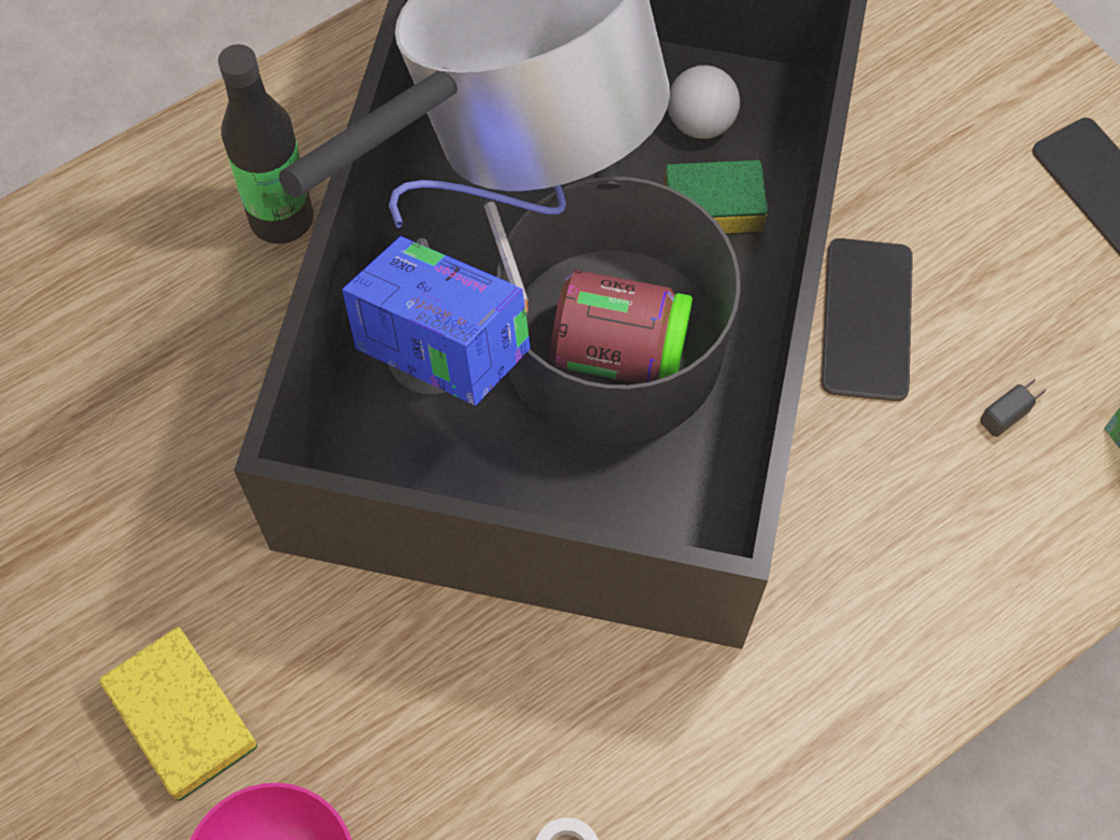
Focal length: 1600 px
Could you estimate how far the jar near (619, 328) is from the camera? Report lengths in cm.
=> 133
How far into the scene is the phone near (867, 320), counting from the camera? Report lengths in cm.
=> 143
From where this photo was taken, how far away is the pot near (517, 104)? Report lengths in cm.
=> 121
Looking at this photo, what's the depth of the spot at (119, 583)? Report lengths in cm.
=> 133
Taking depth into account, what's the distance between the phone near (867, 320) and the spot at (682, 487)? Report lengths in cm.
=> 23
